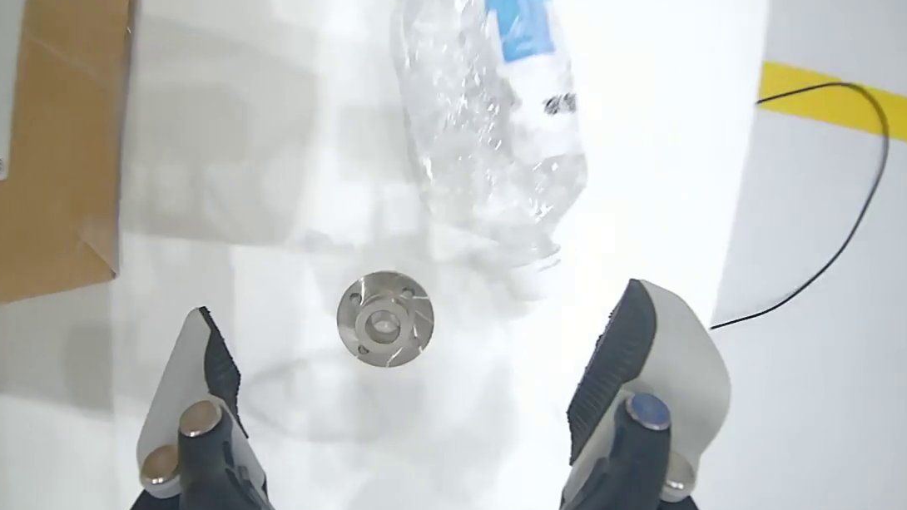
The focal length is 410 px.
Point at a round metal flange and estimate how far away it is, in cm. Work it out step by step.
Position in the image: (386, 318)
Edges: (336, 319), (433, 319)
Size in the image = 433 - 336 = 97 px
Real size: about 5.7 cm
Distance from the camera = focal length * real size / size in the image = 410 * 5.7 / 97 = 24.1 cm
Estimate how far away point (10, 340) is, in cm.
24.8
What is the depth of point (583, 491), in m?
0.069
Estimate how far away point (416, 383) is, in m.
0.250
